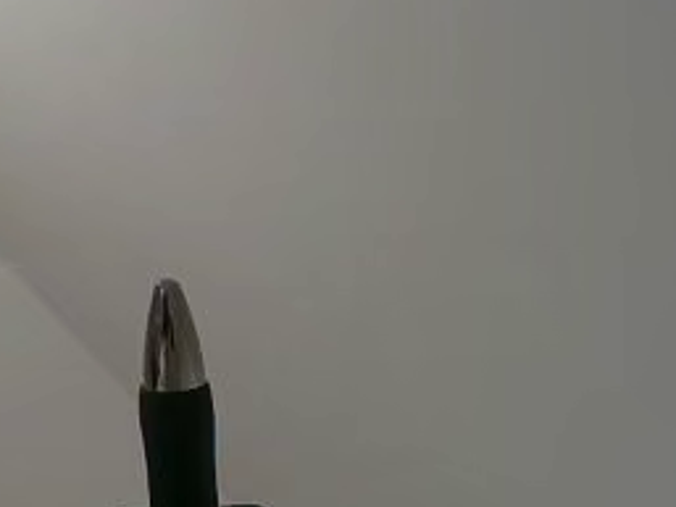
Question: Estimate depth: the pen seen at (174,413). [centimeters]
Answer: The camera is 15.5 cm from the pen seen at (174,413).

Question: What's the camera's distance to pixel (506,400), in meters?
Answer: That's 0.574 m.

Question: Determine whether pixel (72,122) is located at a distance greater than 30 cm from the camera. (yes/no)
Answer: Yes

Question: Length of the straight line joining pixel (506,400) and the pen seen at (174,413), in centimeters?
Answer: I get 43.7 cm.

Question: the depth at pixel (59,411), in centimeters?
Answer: About 91.7 cm from the camera.

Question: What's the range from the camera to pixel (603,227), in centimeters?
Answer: Around 45.9 cm.

